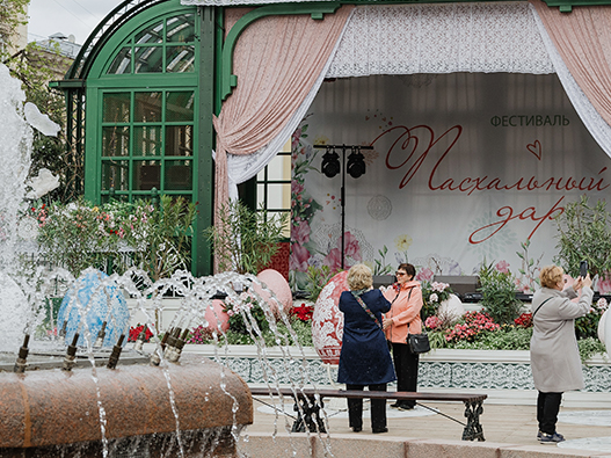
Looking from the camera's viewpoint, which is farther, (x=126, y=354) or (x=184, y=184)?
(x=184, y=184)

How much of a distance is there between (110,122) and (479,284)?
5.98 m

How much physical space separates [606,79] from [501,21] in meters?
1.63

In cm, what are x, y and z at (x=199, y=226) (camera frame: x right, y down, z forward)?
(-151, -4, 1843)

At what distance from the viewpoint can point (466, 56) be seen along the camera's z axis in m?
17.8

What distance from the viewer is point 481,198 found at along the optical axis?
836 inches

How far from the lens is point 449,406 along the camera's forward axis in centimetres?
1354

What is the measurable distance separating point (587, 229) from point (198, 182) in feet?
18.0

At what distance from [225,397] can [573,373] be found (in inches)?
222

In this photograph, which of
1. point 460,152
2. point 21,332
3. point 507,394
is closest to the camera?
point 21,332

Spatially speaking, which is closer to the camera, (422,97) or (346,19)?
(346,19)

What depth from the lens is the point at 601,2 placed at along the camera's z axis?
17375 mm

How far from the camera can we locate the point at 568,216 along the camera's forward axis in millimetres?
17488

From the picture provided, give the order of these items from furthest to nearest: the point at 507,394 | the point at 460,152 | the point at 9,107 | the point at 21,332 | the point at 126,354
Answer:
the point at 460,152 > the point at 9,107 > the point at 507,394 > the point at 21,332 > the point at 126,354

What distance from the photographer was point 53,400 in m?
4.85

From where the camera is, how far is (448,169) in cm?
2141

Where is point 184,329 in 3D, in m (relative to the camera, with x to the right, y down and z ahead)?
(-0.55, 0.45, 5.86)

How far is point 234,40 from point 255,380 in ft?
19.0

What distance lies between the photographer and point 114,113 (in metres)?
19.2

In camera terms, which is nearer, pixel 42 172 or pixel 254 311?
pixel 254 311

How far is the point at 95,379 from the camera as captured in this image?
508 centimetres

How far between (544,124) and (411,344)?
9.50m

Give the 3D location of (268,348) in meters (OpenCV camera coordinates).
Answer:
(-0.44, 1.41, 15.39)
